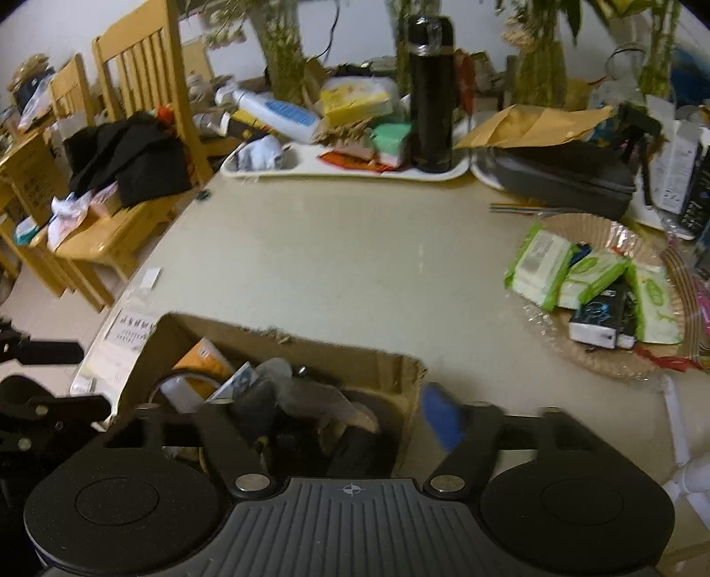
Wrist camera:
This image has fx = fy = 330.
[request] For this image, determine the depth of pixel (337, 245). Roughly is fine. Tell me briefly.
[reply] About 0.40 m from the camera.
[request] Calculate the distance from pixel (483, 234) to pixel (151, 97). Roughly is fine. Tell me briefly.
[reply] 0.93 m or so.
[request] Please tell me the depth of pixel (587, 374) as seen from the camera. Roughly is fine. Tell me briefly.
[reply] Pixel (587, 374) sits about 0.26 m away.
[request] distance from pixel (337, 245) to pixel (75, 354)? Roughly is fine. Tell me briefly.
[reply] I'd say 0.31 m.
[request] Could you check if pixel (151, 97) is closer to the camera than 0.4 m?
[reply] no
[request] Say the depth of pixel (483, 234). Roughly is fine. Tell me briefly.
[reply] 0.38 m, roughly.
[request] Find out if pixel (75, 354) is farther than 0.4 m from the camera
[reply] no
